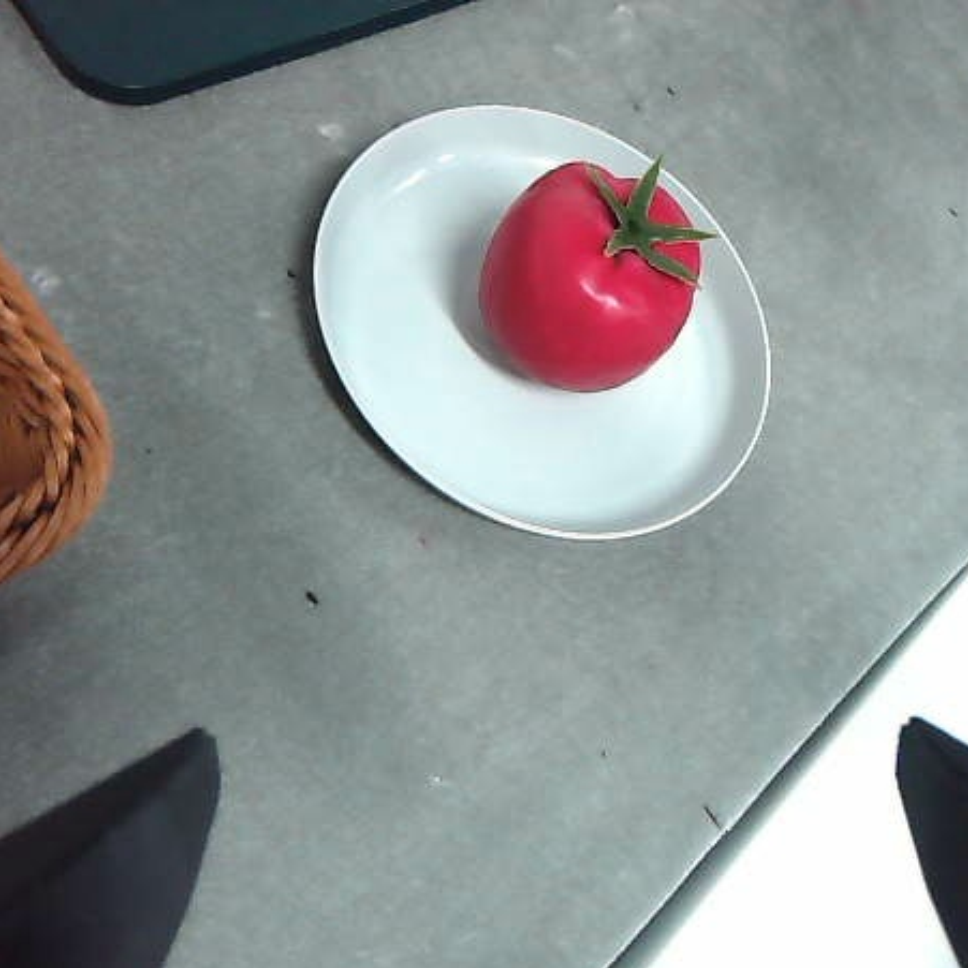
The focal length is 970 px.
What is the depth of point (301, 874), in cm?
29.4
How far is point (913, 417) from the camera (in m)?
0.454
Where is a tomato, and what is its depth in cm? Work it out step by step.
Pixel: (595, 262)
Opposite edges: (559, 384), (617, 178)
Apparent size = sqrt((617 - 559)^2 + (384 - 178)^2) = 214 px
True size ≈ 7.6 cm
Distance = focal length * true size / apparent size = 970 * 7.6 / 214 = 34.4 cm
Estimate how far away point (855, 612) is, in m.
0.404
